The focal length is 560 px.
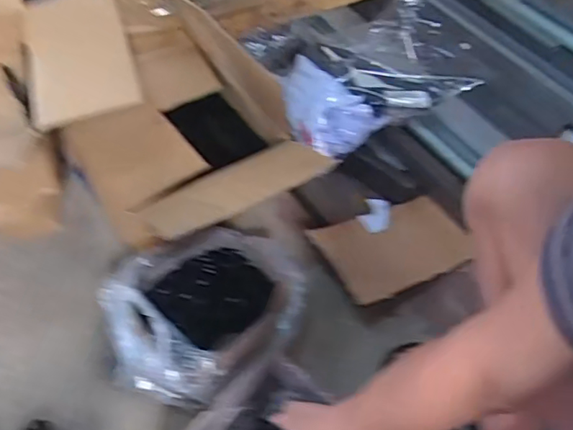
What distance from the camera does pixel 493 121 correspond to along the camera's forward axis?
1.02m

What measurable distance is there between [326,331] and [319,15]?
691 mm

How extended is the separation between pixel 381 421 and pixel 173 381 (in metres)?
0.28

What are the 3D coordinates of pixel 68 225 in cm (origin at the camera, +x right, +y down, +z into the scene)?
(-35.5, 1.5, 92.9)

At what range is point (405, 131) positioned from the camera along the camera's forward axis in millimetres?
1026

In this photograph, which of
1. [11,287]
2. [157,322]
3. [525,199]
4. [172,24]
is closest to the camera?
[525,199]

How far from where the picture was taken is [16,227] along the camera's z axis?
84.7 cm

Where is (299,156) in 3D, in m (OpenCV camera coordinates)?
(0.019, -0.084, 0.799)

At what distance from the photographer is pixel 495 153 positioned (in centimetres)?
52.3

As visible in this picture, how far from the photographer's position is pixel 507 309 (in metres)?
0.46

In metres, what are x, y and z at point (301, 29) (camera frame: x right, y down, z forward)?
(0.031, -0.384, 1.131)

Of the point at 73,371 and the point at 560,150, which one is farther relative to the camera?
the point at 73,371

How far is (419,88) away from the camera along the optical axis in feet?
3.22

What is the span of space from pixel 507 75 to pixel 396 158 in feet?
0.89

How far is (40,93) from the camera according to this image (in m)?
0.80

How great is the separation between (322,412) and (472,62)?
0.70m

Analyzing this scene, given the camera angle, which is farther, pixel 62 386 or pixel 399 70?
pixel 399 70

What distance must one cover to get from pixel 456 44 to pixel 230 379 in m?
0.77

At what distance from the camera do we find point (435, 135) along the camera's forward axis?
101.6 centimetres

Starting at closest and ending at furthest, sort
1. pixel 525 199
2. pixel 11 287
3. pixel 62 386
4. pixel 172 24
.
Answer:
pixel 525 199, pixel 62 386, pixel 11 287, pixel 172 24

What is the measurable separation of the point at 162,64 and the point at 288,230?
36.7 cm

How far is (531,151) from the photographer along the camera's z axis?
0.52 metres

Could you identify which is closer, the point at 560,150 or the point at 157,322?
the point at 560,150
